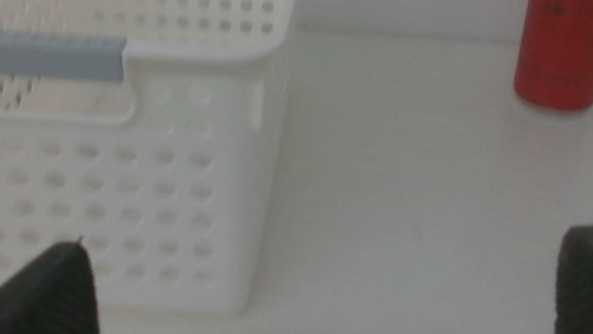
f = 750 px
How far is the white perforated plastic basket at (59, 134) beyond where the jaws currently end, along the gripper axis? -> Close to 16.4 cm.
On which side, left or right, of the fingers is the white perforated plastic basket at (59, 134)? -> left
